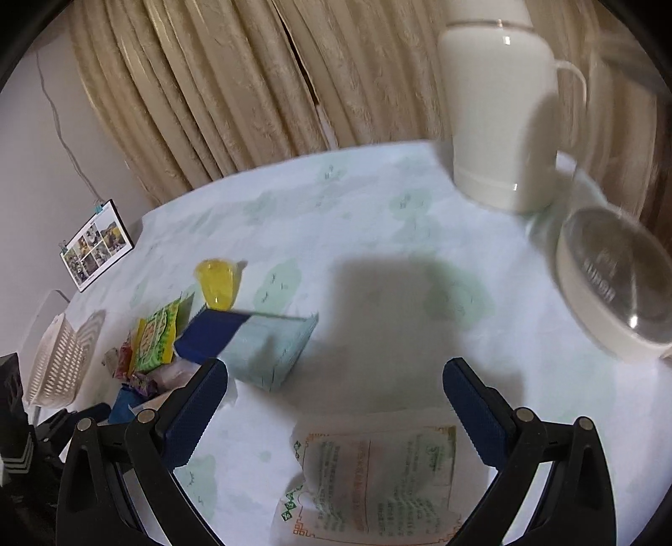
Input: Estimate the depth separation of the spot at pixel (x=341, y=77) relative to the spot at pixel (x=456, y=362). Answer in cm. Format: JSON
Output: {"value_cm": 42.3}
Input: The spot at pixel (x=185, y=190) or the spot at pixel (x=382, y=500): which one is nearer the camera? Format: JSON
Output: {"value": "spot at pixel (x=382, y=500)"}
Input: Could you estimate how far the spot at pixel (x=189, y=414) is from the camera in cm? Format: JSON
Output: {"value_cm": 7.0}
